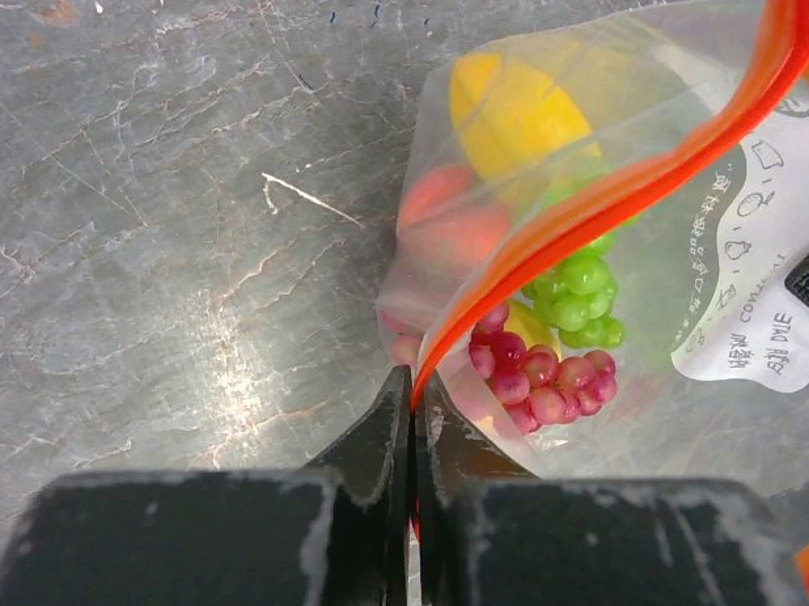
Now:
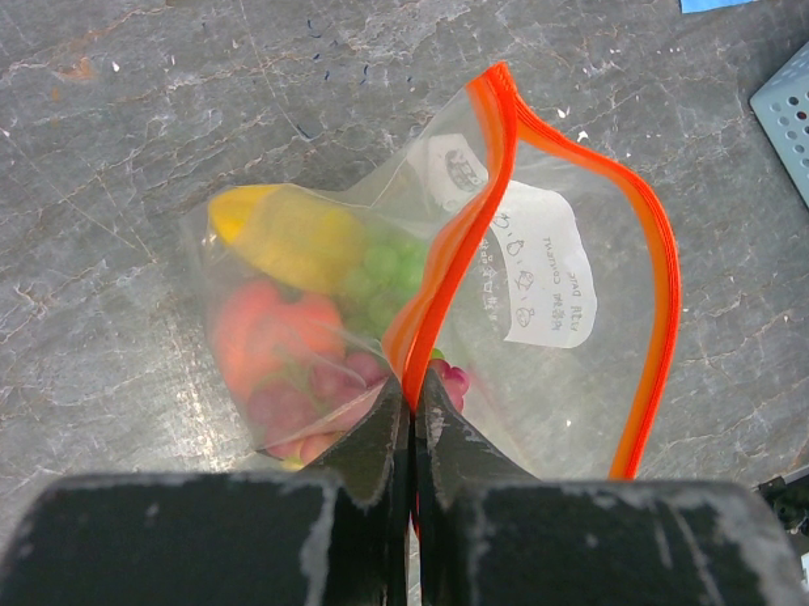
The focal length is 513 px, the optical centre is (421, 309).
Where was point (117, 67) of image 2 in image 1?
[100, 8]
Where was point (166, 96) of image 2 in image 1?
[155, 41]
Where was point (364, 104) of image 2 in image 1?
[374, 50]
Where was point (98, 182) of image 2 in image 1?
[84, 137]
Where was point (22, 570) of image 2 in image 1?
on the gripper
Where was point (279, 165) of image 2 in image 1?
[279, 120]
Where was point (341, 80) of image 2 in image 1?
[348, 23]
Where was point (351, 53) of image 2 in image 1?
out of view
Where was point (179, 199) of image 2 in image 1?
[171, 157]
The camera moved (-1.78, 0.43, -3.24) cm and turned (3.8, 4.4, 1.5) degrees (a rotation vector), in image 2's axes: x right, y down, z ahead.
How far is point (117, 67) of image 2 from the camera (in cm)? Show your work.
Same point in image 1: (100, 8)
Lens distortion: small
Without the rotation = (100, 8) rotated by (-3.8, -4.4, -1.5) degrees = (48, 47)
Shift in x = 48 - 117 = -69 px
Pixels from centre = 48 - 421 = -373 px
Depth = (focal length × move right - pixels from centre × move ahead) / shift = (513 × (-1.78) - (-373) × (-3.24)) / (-69) = (-913.14 - 1208.52) / (-69) = -2121.66 / (-69) = 30.7 cm
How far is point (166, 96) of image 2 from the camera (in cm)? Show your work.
Same point in image 1: (155, 41)
Lens distortion: small
Without the rotation = (155, 41) rotated by (-3.8, -4.4, -1.5) degrees = (106, 80)
Shift in x = 106 - 166 = -60 px
Pixels from centre = 106 - 421 = -315 px
Depth = (focal length × move right - pixels from centre × move ahead) / shift = (513 × (-1.78) - (-315) × (-3.24)) / (-60) = (-913.14 - 1020.6) / (-60) = -1933.74 / (-60) = 32.2 cm
